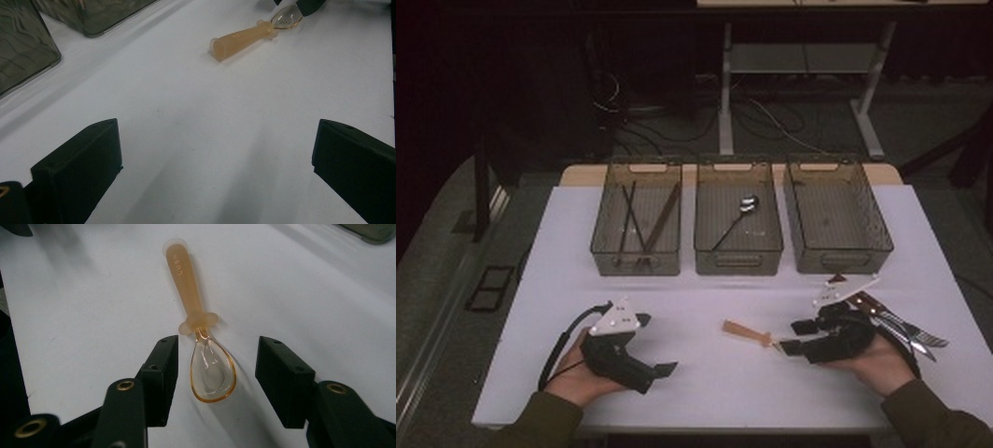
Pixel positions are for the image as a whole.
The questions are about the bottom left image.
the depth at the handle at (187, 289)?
about 142 millimeters
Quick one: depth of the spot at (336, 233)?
about 148 millimeters
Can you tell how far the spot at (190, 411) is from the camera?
about 119 millimeters
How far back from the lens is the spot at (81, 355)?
about 154 millimeters
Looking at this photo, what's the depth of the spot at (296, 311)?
about 130 millimeters
